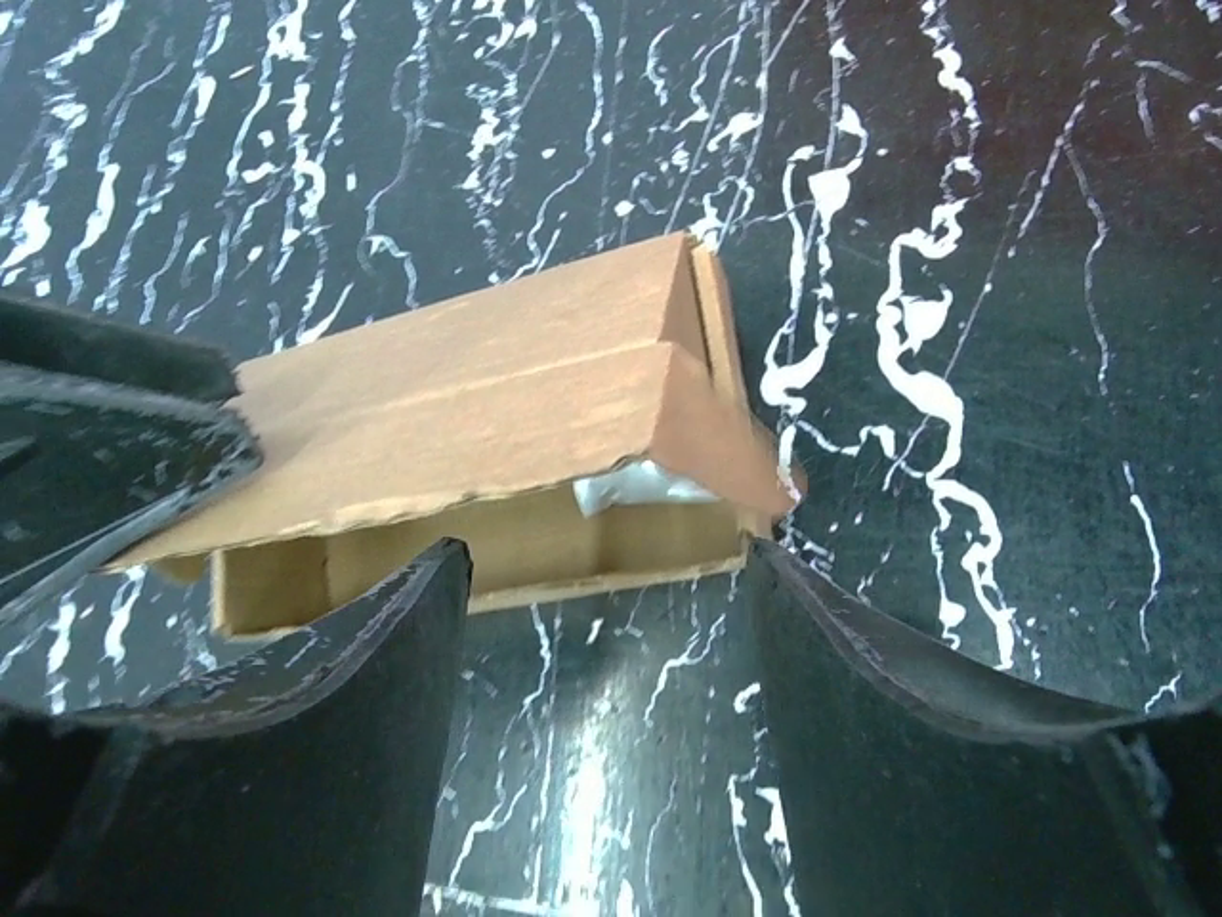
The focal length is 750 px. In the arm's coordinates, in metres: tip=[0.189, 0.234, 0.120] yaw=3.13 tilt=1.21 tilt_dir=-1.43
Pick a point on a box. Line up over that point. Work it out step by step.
Box: pixel (451, 419)
Where the gripper would land: (732, 618)
Offset right in the image ≈ -0.026 m
Offset up in the image ≈ 0.028 m
Image right, in the arm's axes = (cos(yaw), sin(yaw)) = (cos(3.13), sin(3.13)) = (-1.000, 0.012)
Image up, in the arm's axes = (-sin(yaw), cos(yaw)) = (-0.012, -1.000)
Move = offset right × image right + offset up × image up = -0.026 × (-1.000, 0.012) + 0.028 × (-0.012, -1.000) = (0.026, -0.028) m
Goal = tip + move = (0.189, 0.234) + (0.026, -0.028) = (0.215, 0.206) m
Length of the move = √(0.026² + (-0.028)²) = 0.038 m
Lined up before moving (within 0.02 m)? 0.038 ≥ 0.02, so no
